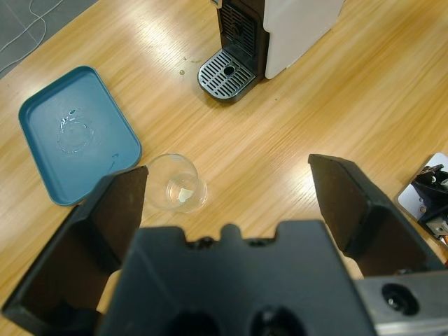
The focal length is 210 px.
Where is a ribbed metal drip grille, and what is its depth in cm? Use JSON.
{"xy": [221, 85], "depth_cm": 34.3}
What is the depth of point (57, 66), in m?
0.408
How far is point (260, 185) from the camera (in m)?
0.329
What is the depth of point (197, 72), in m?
0.382
